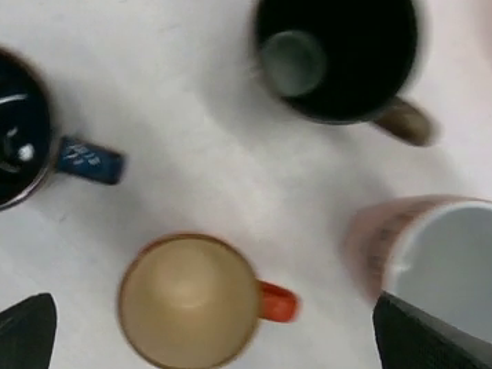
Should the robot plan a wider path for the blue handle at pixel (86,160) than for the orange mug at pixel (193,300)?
No
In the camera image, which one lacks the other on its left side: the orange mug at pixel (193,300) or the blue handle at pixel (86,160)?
The blue handle
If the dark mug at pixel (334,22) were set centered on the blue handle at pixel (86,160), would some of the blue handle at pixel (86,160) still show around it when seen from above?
No
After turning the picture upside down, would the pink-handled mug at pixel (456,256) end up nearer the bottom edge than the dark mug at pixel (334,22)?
No
